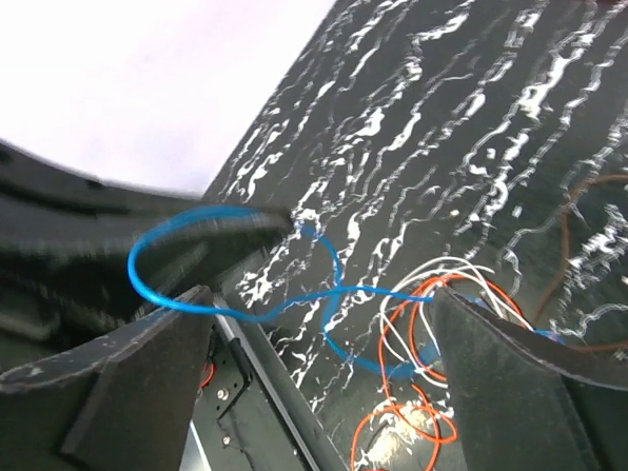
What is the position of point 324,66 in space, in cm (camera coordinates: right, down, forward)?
(1.5, -25.2, 62.1)

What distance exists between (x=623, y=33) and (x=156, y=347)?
0.453 meters

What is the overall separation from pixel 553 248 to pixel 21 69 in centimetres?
67.7

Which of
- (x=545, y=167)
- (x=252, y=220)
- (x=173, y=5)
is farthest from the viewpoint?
(x=173, y=5)

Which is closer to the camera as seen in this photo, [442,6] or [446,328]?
[446,328]

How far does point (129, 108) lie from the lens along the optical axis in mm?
654

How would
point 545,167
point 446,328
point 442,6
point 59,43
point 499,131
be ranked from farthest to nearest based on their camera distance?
1. point 59,43
2. point 442,6
3. point 499,131
4. point 545,167
5. point 446,328

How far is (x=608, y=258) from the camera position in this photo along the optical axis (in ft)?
1.015

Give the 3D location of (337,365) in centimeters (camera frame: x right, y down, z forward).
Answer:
(2.5, 13.8, 43.7)

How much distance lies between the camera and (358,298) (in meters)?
0.447

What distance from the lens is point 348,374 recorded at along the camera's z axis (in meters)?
0.426

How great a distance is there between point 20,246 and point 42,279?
0.017 meters

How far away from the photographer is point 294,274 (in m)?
0.521

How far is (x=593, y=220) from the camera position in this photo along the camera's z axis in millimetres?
325

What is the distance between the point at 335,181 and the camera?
527 millimetres

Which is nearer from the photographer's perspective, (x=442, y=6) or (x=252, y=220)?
(x=252, y=220)

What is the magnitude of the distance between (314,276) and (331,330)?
0.072 meters

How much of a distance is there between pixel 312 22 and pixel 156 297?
63.0 centimetres

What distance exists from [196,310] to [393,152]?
1.287ft

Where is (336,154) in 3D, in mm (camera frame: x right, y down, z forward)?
(30, -106, 541)

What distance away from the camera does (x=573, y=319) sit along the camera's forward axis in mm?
312

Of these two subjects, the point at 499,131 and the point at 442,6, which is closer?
the point at 499,131

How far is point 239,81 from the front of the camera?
0.715 m
